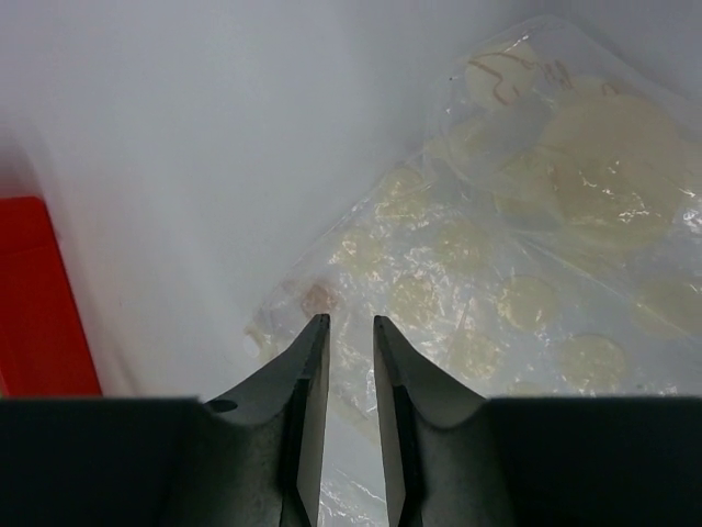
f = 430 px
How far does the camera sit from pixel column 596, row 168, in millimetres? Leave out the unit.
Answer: 181
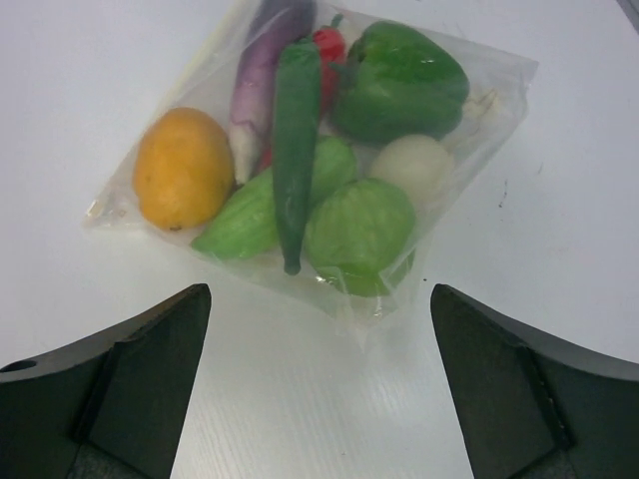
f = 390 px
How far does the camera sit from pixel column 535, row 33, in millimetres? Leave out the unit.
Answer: 331
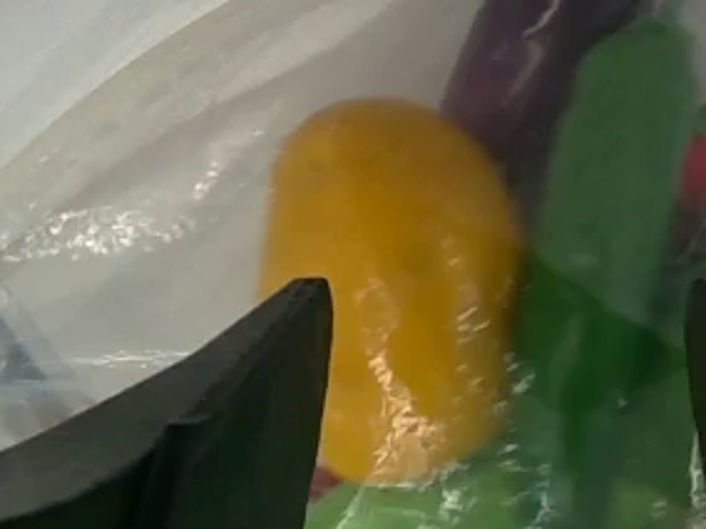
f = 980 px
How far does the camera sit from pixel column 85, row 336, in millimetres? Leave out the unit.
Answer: 342
